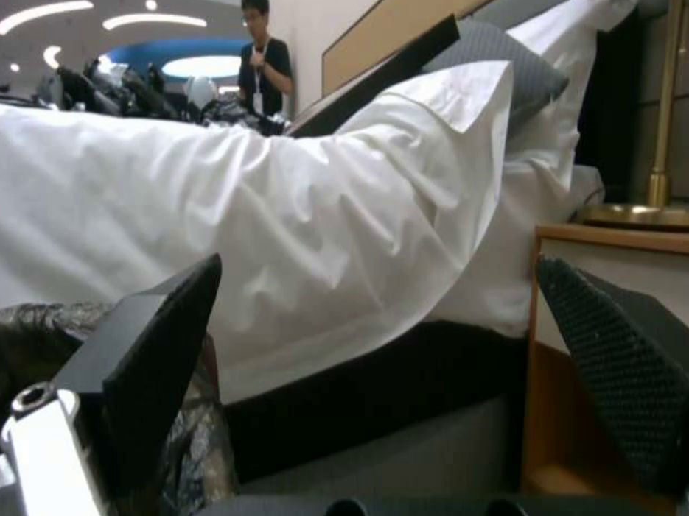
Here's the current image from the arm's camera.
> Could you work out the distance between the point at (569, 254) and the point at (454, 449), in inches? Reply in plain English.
The direct distance between the point at (569, 254) and the point at (454, 449) works out to 12.2 inches.
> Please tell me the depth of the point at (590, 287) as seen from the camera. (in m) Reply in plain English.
The z-distance from the camera to the point at (590, 287) is 0.095 meters.
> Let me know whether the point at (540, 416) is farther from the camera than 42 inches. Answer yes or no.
No.
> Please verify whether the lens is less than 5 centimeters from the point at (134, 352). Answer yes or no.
No.
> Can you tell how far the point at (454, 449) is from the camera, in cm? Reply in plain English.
Seen from the camera, the point at (454, 449) lies at a depth of 61.8 centimeters.
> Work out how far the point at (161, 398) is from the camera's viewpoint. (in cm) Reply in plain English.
Seen from the camera, the point at (161, 398) lies at a depth of 8.7 centimeters.
